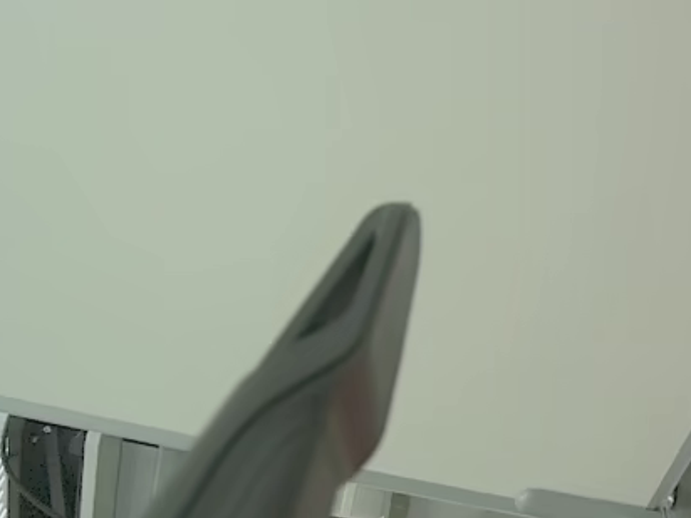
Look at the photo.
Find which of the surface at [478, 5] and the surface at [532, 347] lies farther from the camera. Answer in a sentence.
Depth comparison of the surface at [478, 5] and the surface at [532, 347]: the farther is the surface at [532, 347].
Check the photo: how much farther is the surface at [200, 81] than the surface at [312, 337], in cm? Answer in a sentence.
The range offset of the surface at [200, 81] beyond the surface at [312, 337] is 68.6 centimeters.
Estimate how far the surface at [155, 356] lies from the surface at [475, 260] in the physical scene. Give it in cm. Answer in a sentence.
Between the surface at [475, 260] and the surface at [155, 356], the distance is 35.8 centimeters.
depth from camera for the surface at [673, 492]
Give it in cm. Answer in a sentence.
Seen from the camera, the surface at [673, 492] lies at a depth of 100.8 centimeters.
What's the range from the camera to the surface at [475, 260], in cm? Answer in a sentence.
The surface at [475, 260] appears at a camera distance of 84.0 centimeters.
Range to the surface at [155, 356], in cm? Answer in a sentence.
Relative to the camera, the surface at [155, 356] sits at a depth of 96.5 centimeters.
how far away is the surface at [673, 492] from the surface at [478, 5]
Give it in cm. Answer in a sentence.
The surface at [673, 492] lies at a distance from the surface at [478, 5] of about 68.2 centimeters.
